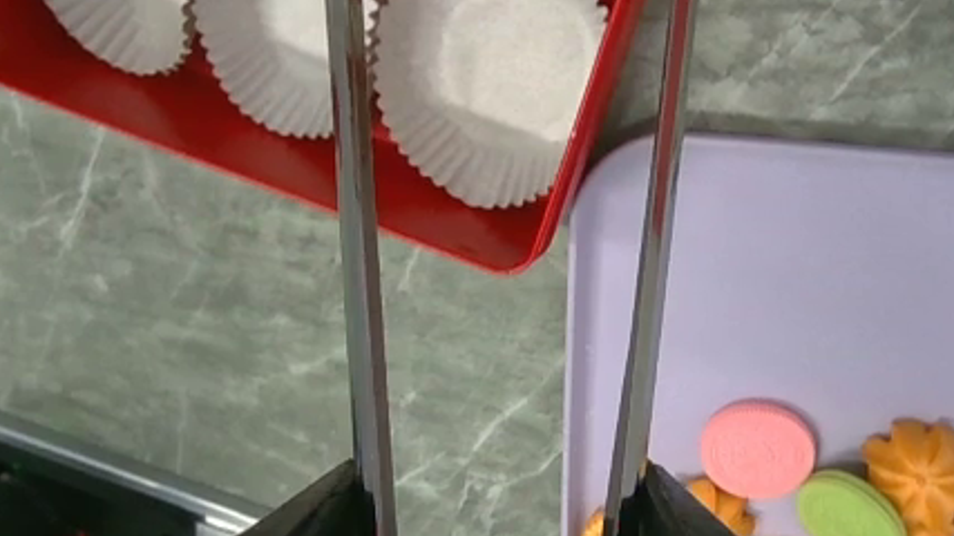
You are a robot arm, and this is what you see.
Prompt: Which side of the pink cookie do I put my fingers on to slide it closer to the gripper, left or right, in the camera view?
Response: Right.

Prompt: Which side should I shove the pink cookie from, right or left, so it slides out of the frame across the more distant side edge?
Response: Right.

